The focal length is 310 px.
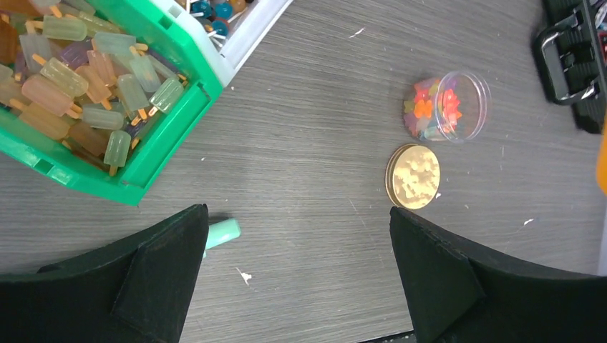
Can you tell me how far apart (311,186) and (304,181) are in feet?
0.036

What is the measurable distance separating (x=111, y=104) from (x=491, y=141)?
1.619 feet

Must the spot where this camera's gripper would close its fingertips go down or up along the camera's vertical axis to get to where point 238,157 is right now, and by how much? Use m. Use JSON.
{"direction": "up", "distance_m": 0.033}

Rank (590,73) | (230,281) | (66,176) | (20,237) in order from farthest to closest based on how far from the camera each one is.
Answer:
(590,73), (230,281), (20,237), (66,176)

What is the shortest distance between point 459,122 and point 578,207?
17.73 inches

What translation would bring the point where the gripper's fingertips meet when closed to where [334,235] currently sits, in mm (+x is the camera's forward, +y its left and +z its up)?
(210, -39, -54)

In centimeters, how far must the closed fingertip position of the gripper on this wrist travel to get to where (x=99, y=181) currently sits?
13.9

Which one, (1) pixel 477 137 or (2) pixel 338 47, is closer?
(2) pixel 338 47

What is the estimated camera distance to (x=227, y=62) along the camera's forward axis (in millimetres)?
248

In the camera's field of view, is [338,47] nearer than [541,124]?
Yes

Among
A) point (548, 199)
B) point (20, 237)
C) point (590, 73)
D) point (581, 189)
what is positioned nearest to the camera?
point (20, 237)

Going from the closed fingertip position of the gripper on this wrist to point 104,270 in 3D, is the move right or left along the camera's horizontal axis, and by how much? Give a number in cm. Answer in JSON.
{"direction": "left", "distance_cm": 4.5}

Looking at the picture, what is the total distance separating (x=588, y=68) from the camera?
49.8 centimetres

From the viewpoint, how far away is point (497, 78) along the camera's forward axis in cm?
46.2

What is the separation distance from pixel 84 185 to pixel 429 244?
198 mm

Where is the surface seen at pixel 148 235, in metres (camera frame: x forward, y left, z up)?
(0.102, 0.051, -0.021)

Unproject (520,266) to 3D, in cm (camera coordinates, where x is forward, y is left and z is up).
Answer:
(7.5, -5.4, -2.3)

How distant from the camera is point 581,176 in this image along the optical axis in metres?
0.597

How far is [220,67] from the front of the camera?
9.54 inches

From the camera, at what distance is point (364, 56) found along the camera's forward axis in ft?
1.168

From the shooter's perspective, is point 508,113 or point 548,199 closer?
point 508,113

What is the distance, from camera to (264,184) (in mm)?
316

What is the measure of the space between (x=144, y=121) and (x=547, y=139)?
627mm

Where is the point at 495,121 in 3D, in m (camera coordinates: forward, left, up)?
(0.469, -0.294, 0.080)

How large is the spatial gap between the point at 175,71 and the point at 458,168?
0.386 m

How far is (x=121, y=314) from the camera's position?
0.257 feet

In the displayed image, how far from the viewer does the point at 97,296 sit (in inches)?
2.74
